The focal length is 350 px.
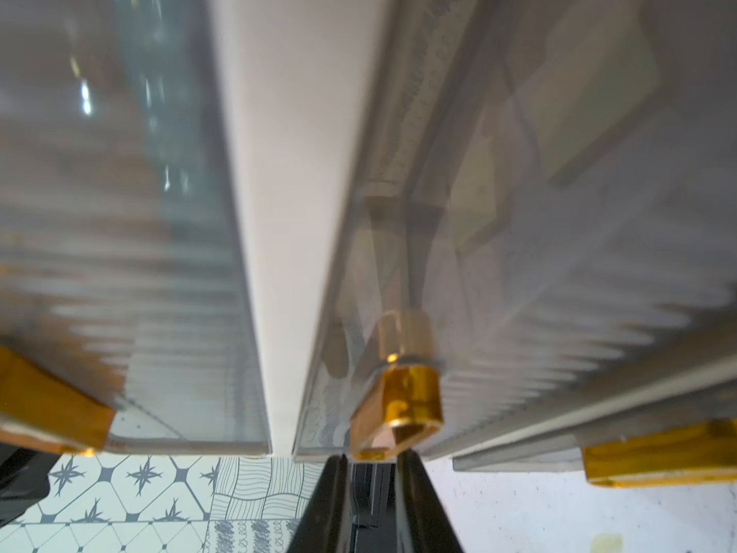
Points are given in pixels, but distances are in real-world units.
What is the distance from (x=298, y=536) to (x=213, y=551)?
62.4 cm

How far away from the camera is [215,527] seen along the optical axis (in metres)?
0.55

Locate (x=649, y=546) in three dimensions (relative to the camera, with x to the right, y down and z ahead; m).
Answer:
(0.124, 0.111, 0.155)

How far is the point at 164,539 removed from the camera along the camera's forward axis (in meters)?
0.53

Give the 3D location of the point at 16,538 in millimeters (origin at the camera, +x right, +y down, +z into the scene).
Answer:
(-494, 344, 489)

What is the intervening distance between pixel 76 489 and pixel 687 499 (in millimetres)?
730

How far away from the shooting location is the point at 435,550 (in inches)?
2.46

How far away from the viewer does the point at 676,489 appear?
0.15 m

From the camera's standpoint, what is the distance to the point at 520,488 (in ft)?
0.77

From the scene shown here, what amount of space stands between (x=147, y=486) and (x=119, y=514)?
0.148 ft

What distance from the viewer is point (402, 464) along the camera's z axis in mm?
87

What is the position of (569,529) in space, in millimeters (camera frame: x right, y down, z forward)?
(113, 132, 196)

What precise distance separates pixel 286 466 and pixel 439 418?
635 mm

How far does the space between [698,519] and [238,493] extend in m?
0.61

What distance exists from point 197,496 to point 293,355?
0.64 meters

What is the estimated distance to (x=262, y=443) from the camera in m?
0.15

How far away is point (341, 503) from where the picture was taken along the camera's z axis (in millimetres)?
76

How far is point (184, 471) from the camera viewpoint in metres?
0.58
